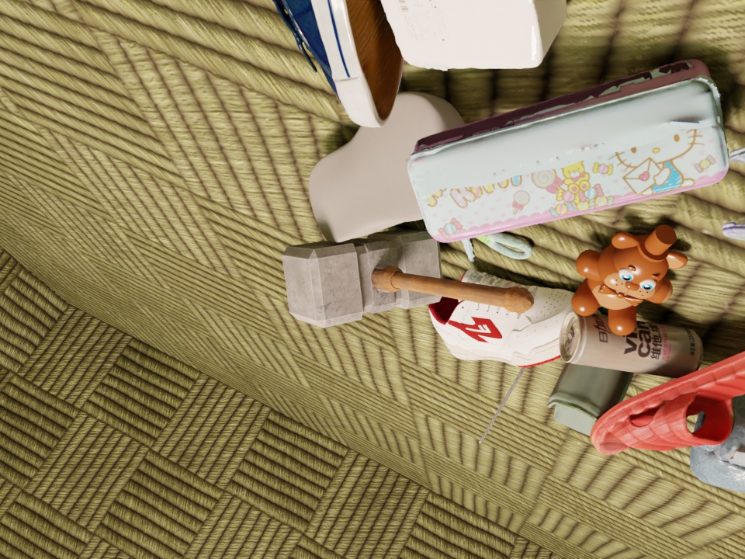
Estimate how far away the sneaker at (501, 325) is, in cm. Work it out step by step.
Edge pixels: (429, 306), (560, 335)
True size across the view ≈ 15.7 cm
Size in pixels = sqrt((560 - 429)^2 + (335 - 306)^2) = 134 px
Focal length ≈ 710 px
Distance from the camera = focal length * true size / size in pixels = 710 * 15.7 / 134 = 83.2 cm
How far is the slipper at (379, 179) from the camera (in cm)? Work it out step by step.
Edge pixels: (320, 231), (459, 114)
True size across the view ≈ 17.5 cm
Size in pixels = sqrt((459 - 320)^2 + (231 - 114)^2) = 182 px
Distance from the camera = focal length * true size / size in pixels = 710 * 17.5 / 182 = 68.3 cm
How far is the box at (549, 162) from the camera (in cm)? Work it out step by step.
Edge pixels: (414, 196), (722, 113)
True size across the view ≈ 22.2 cm
Size in pixels = sqrt((722 - 414)^2 + (196 - 113)^2) = 319 px
Distance from the camera = focal length * true size / size in pixels = 710 * 22.2 / 319 = 49.4 cm
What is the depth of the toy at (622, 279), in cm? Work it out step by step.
Edge pixels: (576, 261), (687, 261)
True size across the view ≈ 10.1 cm
Size in pixels = 687 - 576 = 111 px
Distance from the camera = focal length * true size / size in pixels = 710 * 10.1 / 111 = 64.6 cm
